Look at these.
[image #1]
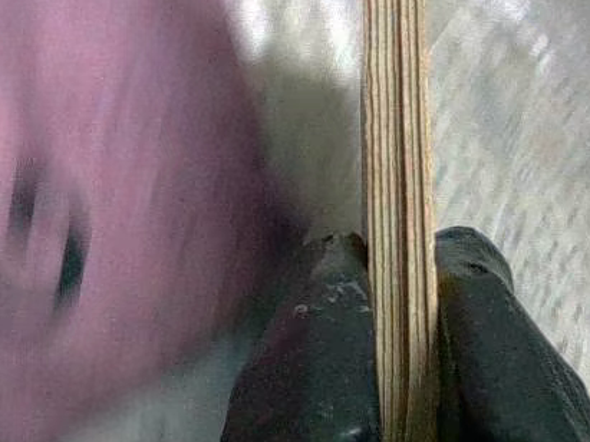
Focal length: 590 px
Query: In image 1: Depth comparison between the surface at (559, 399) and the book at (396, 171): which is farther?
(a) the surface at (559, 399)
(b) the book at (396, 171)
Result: (b)
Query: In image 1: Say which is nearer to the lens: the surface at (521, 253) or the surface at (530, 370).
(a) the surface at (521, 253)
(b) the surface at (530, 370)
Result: (b)
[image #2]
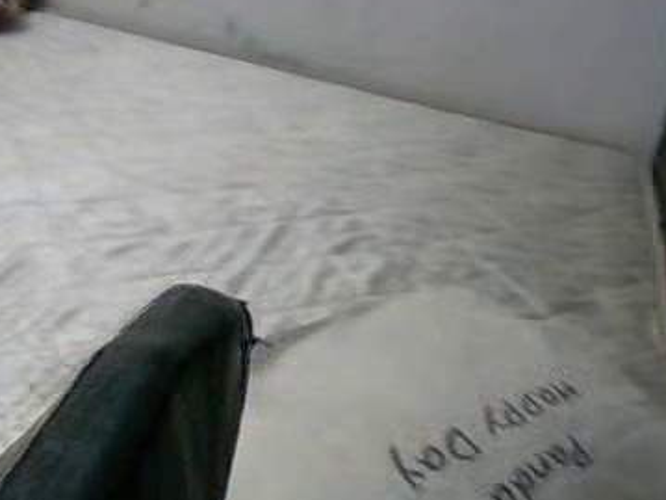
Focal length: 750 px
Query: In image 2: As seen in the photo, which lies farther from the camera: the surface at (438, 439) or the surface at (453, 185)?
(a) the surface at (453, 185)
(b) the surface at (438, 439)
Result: (a)
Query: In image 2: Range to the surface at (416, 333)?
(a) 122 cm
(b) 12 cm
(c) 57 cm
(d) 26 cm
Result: (c)
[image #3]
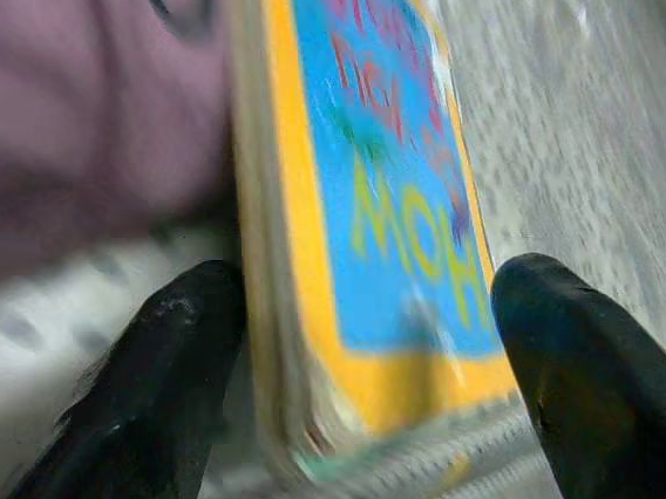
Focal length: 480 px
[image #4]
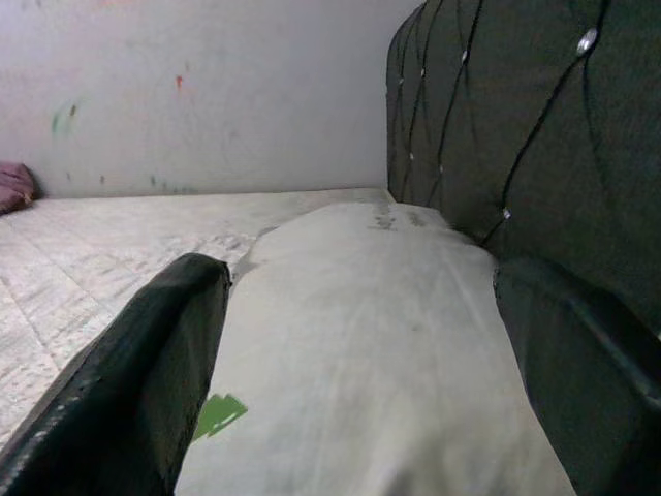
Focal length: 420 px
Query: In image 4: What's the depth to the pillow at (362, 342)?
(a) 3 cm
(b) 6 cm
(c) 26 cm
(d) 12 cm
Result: (c)
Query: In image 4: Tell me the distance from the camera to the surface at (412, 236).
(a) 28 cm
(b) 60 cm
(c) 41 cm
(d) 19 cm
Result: (c)
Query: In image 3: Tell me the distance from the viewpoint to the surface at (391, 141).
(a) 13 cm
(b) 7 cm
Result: (a)
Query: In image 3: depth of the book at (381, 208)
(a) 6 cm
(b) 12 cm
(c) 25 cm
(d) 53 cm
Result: (b)
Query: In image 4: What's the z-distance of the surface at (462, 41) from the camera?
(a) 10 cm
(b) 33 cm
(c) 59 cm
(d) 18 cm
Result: (c)
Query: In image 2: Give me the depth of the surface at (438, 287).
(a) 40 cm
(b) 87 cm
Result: (b)
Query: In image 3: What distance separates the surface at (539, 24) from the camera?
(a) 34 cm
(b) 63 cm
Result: (a)
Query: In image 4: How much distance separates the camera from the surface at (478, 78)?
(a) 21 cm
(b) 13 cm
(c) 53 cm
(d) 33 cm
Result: (c)
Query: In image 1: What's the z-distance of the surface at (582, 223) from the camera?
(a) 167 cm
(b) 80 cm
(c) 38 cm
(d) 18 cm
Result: (c)
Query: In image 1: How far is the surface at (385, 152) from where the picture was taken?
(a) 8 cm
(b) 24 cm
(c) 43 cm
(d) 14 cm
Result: (a)
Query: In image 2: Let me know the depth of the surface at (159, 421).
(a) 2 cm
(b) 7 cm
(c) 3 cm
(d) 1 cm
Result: (b)
